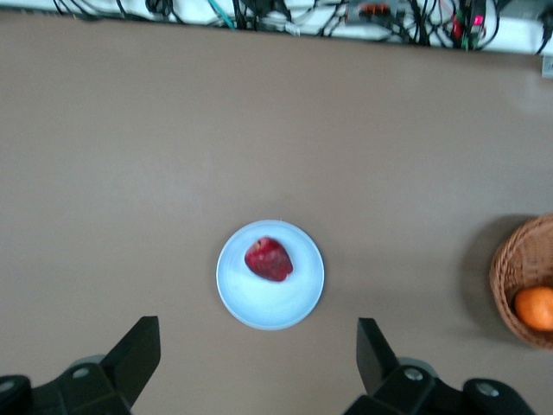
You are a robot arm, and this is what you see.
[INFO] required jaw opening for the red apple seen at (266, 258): 8 centimetres
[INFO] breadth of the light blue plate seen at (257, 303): 20 centimetres
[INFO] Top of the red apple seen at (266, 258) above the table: 7 centimetres
